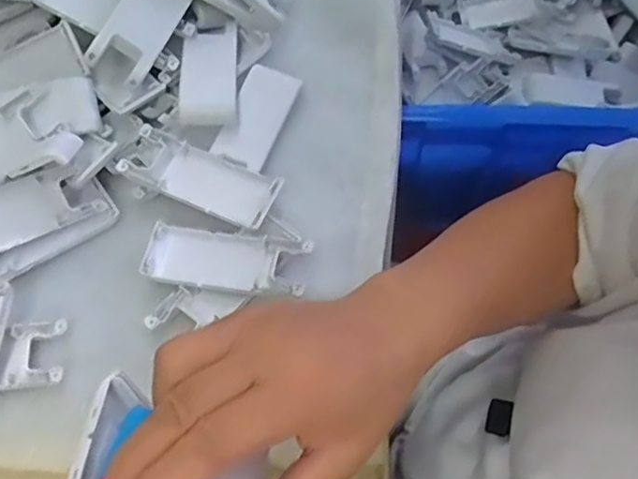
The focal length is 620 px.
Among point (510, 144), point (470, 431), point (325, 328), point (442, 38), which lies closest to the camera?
point (325, 328)

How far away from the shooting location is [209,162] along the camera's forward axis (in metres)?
0.43

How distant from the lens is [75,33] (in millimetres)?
440

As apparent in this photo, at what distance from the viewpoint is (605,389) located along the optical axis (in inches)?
11.69

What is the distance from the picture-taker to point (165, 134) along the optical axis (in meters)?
0.43

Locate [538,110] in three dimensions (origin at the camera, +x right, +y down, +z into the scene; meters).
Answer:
(0.186, -0.110, 0.523)

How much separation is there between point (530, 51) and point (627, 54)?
96mm

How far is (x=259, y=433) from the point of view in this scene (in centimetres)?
22.7

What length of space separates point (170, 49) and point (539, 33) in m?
0.40

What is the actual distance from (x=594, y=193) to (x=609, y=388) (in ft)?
0.33

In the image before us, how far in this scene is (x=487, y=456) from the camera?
381 mm

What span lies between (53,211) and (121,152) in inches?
2.49

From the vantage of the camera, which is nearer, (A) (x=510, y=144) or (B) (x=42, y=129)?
(B) (x=42, y=129)

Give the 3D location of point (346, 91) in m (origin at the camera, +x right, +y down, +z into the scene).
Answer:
(0.021, -0.113, 0.477)

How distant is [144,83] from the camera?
1.514 feet

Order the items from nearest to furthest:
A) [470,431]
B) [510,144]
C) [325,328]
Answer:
[325,328] < [470,431] < [510,144]

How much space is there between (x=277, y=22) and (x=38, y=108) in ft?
0.60

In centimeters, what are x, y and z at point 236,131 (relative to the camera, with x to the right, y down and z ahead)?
(-5.7, -7.5, 44.0)

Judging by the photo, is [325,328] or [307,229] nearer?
[325,328]

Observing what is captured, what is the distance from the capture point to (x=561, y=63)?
642mm

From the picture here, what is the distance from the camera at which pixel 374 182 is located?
1.456 ft

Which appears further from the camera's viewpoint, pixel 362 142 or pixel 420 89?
pixel 420 89

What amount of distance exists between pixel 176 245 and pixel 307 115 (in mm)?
137
